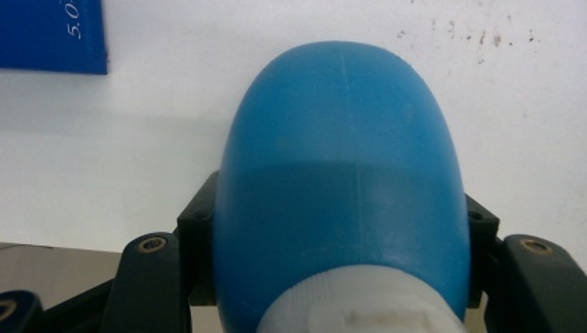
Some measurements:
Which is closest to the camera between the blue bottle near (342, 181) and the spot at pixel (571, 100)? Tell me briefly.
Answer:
The nearer one is the blue bottle near (342, 181).
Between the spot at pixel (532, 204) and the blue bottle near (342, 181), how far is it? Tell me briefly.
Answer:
Approximately 24.1 cm.
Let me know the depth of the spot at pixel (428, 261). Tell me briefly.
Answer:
Around 6.2 cm.
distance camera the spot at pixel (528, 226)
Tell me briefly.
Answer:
Maybe 23.5 cm.
